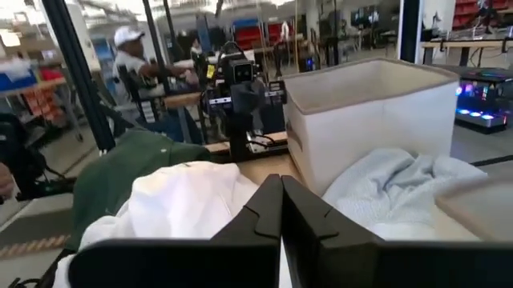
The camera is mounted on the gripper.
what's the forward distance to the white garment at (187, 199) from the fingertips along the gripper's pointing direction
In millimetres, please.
214

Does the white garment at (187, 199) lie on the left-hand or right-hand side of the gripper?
left

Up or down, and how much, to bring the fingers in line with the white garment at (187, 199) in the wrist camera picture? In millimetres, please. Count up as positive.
-143

